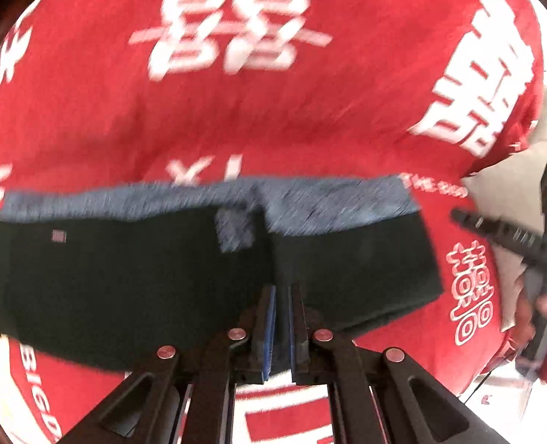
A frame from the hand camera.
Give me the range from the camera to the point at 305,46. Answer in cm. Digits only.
17.5
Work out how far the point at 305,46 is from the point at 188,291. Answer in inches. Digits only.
10.5
